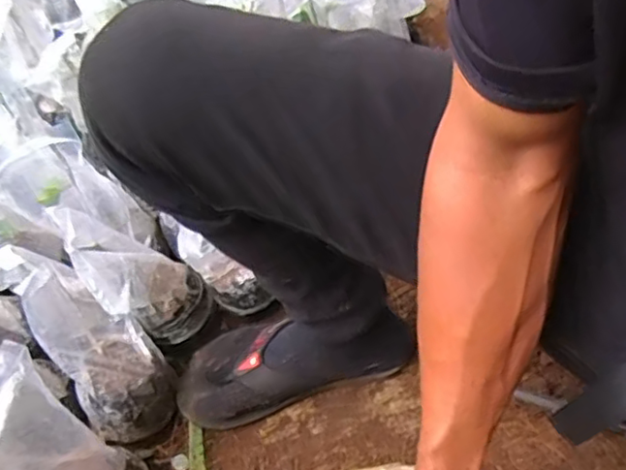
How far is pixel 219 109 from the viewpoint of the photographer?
14.14 inches

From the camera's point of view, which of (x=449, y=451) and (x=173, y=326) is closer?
(x=449, y=451)

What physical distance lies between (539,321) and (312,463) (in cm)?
37.5

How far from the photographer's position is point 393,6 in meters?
0.73

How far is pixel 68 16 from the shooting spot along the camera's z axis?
949 millimetres

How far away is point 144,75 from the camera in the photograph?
0.36 meters

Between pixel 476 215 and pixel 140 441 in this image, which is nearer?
pixel 476 215

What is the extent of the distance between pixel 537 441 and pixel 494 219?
1.283 feet

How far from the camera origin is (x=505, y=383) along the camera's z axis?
36.6 centimetres

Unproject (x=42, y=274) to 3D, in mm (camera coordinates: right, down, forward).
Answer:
(-247, 38, 584)

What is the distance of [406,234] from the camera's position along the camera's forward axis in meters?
0.39

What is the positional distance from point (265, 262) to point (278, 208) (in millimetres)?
108

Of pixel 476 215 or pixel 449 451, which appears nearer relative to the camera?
pixel 476 215

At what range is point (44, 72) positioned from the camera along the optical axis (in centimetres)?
70.1

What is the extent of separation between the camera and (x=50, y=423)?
0.56 m

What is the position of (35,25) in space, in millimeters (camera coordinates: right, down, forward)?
(-402, -302, 953)

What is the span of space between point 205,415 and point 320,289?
0.24 meters

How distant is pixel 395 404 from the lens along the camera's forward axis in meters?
0.68

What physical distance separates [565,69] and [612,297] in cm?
18.5

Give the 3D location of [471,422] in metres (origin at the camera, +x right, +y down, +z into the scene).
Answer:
(0.095, 0.112, 0.364)

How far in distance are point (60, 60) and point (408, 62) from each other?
0.46 m

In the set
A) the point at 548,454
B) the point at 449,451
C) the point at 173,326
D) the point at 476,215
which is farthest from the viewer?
the point at 173,326

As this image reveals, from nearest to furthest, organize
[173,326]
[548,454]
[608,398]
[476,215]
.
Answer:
[476,215], [608,398], [548,454], [173,326]
